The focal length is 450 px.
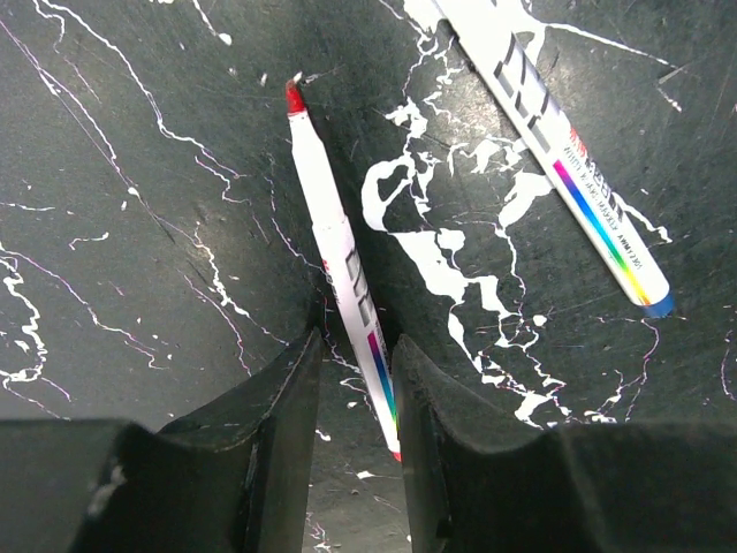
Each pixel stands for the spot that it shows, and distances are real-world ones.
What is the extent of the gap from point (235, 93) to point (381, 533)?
20.0cm

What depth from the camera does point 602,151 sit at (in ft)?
0.381

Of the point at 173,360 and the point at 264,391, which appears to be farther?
the point at 173,360

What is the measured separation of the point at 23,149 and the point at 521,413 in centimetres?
17.7

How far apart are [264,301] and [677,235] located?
12.4 centimetres

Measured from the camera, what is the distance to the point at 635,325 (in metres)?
0.147

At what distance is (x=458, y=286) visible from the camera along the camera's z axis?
0.138m

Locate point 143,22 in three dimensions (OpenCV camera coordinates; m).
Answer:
(-0.048, -0.057, 0.100)

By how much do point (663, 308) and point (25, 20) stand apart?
17.8 centimetres

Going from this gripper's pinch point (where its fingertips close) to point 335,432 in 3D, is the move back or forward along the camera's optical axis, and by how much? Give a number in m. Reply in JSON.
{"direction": "forward", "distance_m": 0.024}

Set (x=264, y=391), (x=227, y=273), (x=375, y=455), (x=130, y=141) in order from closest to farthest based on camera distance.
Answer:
(x=264, y=391) < (x=130, y=141) < (x=227, y=273) < (x=375, y=455)

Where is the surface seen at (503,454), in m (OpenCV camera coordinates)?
(0.013, 0.015, 0.039)

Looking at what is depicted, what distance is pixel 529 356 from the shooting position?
154mm

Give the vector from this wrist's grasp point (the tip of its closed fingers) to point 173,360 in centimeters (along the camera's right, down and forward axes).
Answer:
(-6.2, 0.8, 0.4)

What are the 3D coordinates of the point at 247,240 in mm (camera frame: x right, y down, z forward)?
(-32, -11, 129)

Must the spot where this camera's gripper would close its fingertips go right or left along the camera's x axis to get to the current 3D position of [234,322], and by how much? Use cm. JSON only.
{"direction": "left", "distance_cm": 3.9}

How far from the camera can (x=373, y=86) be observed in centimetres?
10.7

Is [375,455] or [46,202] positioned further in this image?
[375,455]

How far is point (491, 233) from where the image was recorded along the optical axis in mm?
128

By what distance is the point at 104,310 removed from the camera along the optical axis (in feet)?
0.465

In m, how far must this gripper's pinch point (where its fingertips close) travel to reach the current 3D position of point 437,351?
0.028

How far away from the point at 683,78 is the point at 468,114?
51 millimetres

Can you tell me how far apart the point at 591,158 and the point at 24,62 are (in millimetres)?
137

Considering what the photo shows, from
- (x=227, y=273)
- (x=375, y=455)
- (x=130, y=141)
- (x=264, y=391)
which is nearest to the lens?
(x=264, y=391)

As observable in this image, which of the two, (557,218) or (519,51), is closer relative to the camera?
(519,51)

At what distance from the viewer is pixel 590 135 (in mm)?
114

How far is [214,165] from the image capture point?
0.117m
